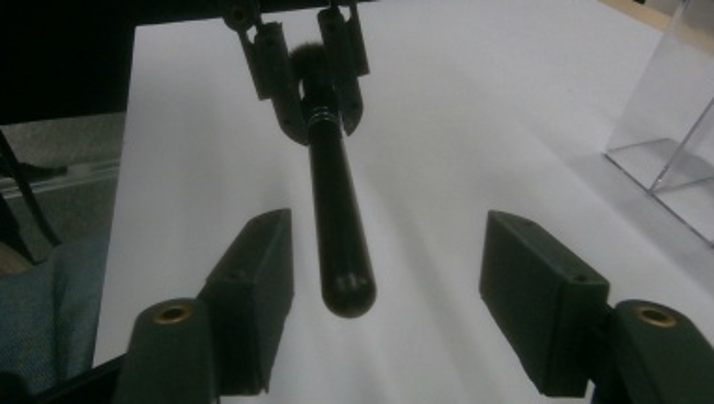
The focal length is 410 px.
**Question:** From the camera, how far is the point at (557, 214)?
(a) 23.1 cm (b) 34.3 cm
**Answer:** a

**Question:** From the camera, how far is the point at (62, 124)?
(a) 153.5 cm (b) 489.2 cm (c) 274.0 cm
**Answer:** a

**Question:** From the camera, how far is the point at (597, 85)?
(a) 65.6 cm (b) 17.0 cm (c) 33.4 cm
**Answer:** c

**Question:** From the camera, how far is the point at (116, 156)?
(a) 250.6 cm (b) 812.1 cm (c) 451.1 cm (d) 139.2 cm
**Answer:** d

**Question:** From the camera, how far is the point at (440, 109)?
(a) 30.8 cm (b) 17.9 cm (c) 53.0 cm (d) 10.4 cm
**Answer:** a

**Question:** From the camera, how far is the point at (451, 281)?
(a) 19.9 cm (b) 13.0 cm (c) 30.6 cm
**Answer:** a

